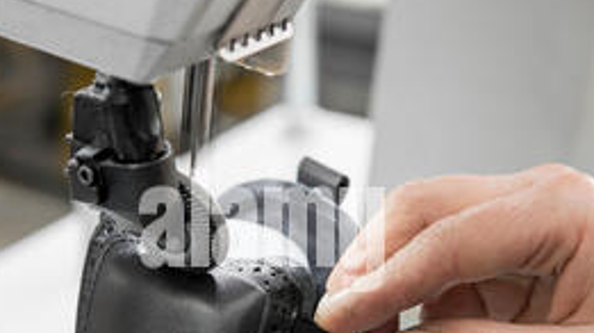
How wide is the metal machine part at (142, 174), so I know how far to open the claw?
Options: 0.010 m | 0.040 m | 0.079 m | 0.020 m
0.040 m

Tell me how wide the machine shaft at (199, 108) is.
0.008 m

